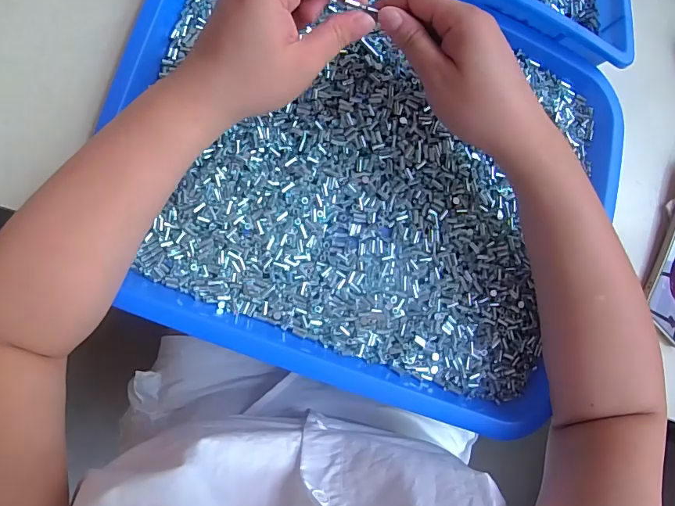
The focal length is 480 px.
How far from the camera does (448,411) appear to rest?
12.99 inches

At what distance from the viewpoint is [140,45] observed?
302mm

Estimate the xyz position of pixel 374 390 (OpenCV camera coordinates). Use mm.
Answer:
(29, 93, 328)

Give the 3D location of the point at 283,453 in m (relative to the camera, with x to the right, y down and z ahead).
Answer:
(-0.028, 0.118, 0.268)

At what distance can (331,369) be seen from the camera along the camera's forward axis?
0.326 metres

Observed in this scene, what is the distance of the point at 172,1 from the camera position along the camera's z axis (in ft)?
1.038

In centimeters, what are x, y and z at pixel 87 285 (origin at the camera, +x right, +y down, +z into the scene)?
(-14.2, 1.8, 24.9)

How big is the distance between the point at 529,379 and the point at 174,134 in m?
0.303

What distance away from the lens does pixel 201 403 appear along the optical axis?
440 millimetres

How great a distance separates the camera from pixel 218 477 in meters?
0.232

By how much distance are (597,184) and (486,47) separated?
0.176 m

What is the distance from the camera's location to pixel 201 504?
20.7 centimetres

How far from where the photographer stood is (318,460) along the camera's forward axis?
26.7 centimetres

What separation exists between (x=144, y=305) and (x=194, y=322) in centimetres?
3.8

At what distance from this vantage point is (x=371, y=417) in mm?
418
